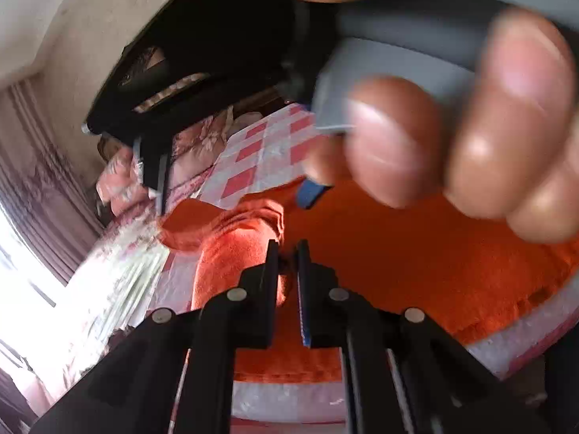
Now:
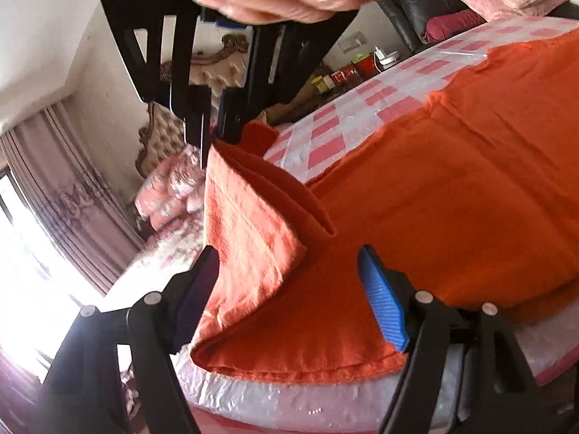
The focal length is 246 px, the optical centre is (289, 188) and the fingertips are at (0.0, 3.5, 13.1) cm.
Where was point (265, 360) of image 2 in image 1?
[277, 364]
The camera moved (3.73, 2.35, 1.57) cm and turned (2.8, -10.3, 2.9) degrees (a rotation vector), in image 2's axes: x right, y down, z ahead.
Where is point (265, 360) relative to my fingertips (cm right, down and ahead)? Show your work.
In image 1: (277, 364)
Lens distortion: too large to triangulate
Estimated depth: about 11.1 cm
Right of the camera: about -1.4 cm
Down from the camera: about 9.5 cm
From the fingertips = (right, down, depth) - fingertips = (-1.4, 9.5, 11.1) - (0.0, 3.5, 13.1) = (-1.4, 6.0, -2.0) cm
Is that point where the fingertips would close? no
